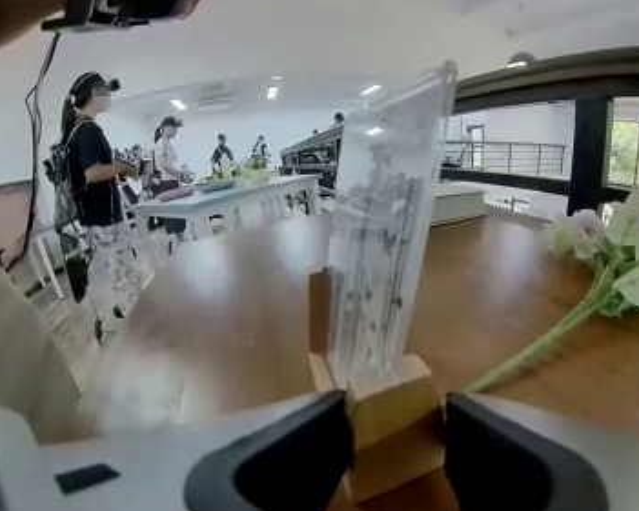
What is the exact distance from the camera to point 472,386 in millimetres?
118

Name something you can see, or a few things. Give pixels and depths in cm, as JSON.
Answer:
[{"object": "wooden base block", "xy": [397, 422], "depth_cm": 8.1}]

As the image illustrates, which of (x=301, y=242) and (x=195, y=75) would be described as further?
(x=195, y=75)

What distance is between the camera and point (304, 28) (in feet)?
11.902

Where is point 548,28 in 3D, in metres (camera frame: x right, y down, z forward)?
(3.813, -4.300, 2.975)

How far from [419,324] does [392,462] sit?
0.114 m

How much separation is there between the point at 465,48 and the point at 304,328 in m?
5.875

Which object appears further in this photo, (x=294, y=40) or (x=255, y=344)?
(x=294, y=40)

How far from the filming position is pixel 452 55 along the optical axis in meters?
3.905

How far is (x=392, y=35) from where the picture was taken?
3.761 meters

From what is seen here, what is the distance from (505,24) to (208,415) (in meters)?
6.341

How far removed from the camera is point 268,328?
8.79 inches

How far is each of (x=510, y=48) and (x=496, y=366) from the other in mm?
6561

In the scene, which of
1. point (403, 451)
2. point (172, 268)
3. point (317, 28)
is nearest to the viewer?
point (403, 451)

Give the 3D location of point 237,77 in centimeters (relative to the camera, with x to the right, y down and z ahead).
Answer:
(-134.5, -261.7, 382.3)

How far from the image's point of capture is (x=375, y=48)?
12.640 ft

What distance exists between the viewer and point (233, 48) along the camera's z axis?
362.0 centimetres

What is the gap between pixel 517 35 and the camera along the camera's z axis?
3.485 m
